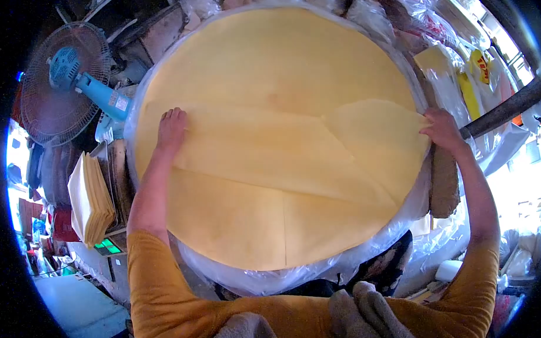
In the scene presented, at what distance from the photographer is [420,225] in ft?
1.643

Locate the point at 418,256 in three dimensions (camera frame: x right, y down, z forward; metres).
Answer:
(0.722, 0.447, 0.591)

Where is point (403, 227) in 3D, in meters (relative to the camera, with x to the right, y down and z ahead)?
(0.342, 0.158, 0.361)

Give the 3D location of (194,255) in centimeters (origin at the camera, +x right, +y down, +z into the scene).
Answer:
(-18.2, 20.3, 36.5)

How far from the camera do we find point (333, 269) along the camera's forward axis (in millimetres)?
543

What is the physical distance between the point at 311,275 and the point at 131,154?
0.581 m

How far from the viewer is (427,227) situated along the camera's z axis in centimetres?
49.3

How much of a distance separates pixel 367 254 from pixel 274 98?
0.474 meters

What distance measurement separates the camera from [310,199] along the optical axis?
1.308 ft

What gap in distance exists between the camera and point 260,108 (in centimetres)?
44.0

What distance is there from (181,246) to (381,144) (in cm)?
55.5

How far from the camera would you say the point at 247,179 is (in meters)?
0.417

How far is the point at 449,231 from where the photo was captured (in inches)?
21.79

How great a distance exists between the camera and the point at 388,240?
0.370 m

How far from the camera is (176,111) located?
0.390 m

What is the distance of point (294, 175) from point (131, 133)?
1.599 feet

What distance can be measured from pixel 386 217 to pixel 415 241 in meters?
0.474

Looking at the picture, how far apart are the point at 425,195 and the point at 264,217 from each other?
44.8 cm
